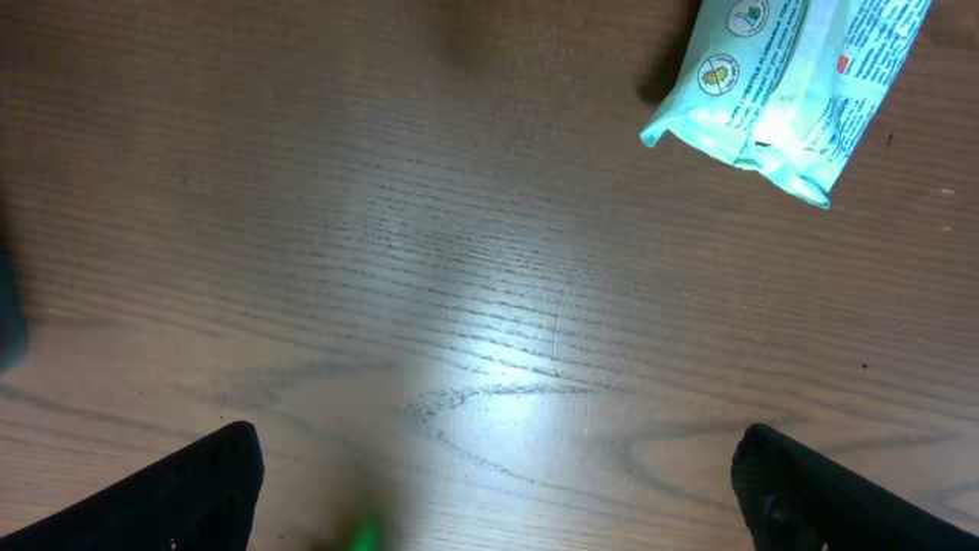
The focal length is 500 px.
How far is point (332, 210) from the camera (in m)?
0.22
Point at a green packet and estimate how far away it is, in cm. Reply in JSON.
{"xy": [793, 61], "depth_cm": 16.2}
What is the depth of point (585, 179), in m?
0.21
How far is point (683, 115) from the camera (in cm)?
17.6
